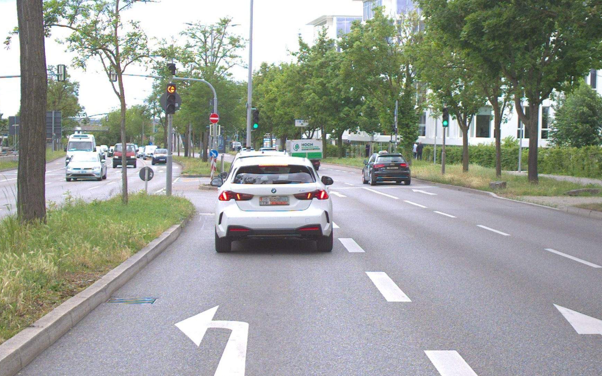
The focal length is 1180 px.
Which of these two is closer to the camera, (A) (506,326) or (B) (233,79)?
(A) (506,326)

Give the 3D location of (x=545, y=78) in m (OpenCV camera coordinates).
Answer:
(9.00, -3.99, 43.43)

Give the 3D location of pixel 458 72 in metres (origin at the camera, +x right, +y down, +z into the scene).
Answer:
(6.81, -4.97, 51.23)

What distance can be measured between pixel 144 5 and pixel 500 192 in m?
16.5

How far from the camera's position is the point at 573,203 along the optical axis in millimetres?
33177

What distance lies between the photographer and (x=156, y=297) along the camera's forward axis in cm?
1269

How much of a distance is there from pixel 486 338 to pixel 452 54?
41.2 metres

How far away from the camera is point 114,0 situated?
25.1 metres

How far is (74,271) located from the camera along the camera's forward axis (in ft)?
44.9

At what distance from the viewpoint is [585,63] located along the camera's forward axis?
4304 cm

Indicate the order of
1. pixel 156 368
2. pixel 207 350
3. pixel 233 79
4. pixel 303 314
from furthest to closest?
pixel 233 79, pixel 303 314, pixel 207 350, pixel 156 368

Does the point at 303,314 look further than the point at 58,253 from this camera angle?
No

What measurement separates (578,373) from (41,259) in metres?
7.41

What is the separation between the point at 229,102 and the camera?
6937 cm

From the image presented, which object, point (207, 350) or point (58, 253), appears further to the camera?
point (58, 253)

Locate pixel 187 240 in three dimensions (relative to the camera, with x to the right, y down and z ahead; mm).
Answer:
(-2022, 926, 21150)

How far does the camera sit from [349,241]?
20429 mm

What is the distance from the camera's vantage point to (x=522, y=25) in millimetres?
29805

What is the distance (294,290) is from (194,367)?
4.88 m

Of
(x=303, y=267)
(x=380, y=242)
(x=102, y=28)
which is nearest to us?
(x=303, y=267)

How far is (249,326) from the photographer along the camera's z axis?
10407 mm

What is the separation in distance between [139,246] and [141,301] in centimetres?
432

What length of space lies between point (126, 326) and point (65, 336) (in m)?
0.97
